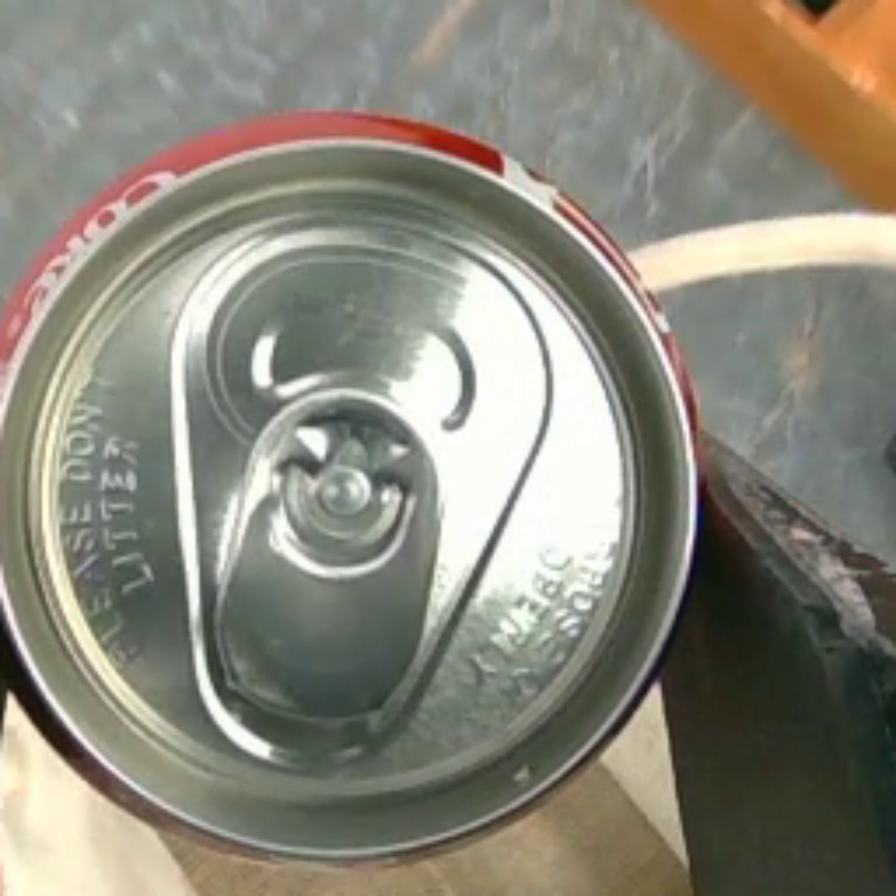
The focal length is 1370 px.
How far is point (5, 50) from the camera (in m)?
0.47
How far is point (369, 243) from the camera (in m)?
0.11
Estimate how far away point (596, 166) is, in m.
0.48
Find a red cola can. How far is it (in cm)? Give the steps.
Location: (327, 460)
Edge pixels: (231, 130), (446, 841)
Apparent size = √((446 − 231)² + (841 − 130)²) = 743 px
True size ≈ 5.8 cm
Depth = focal length × true size / apparent size = 1370 × 5.8 / 743 = 10.7 cm
